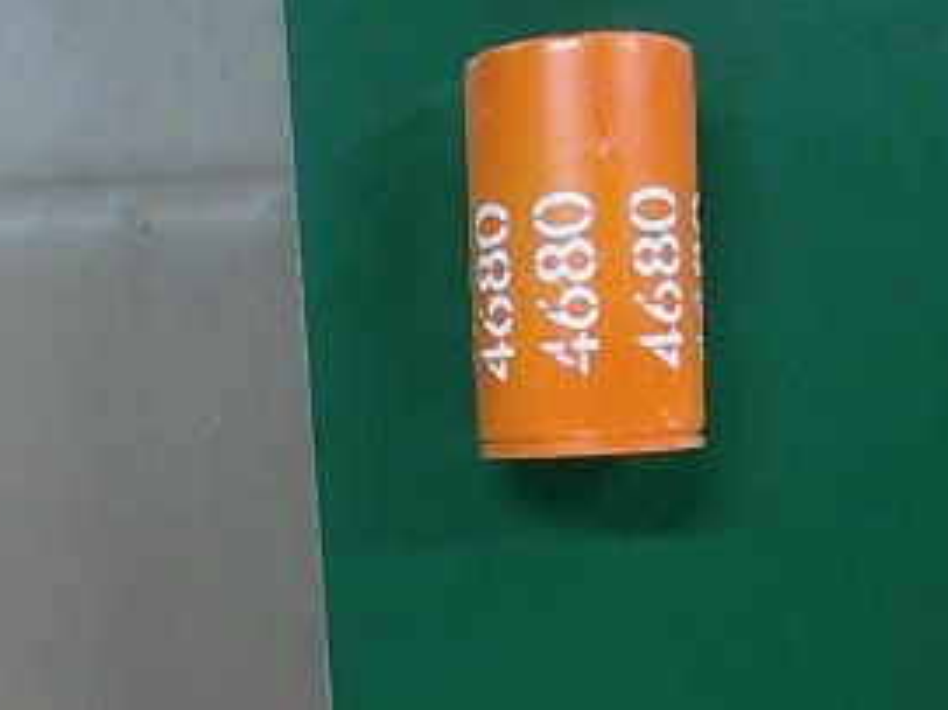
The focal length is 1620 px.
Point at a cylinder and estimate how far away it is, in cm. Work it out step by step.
Location: (578, 117)
Edges: (579, 33), (590, 456)
Apparent size = √((590 - 579)² + (456 - 33)²) = 423 px
True size ≈ 8.2 cm
Depth = focal length · true size / apparent size = 1620 · 8.2 / 423 = 31.4 cm
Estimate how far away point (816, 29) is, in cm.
34.3
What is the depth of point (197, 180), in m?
0.418
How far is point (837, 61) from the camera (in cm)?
34.4
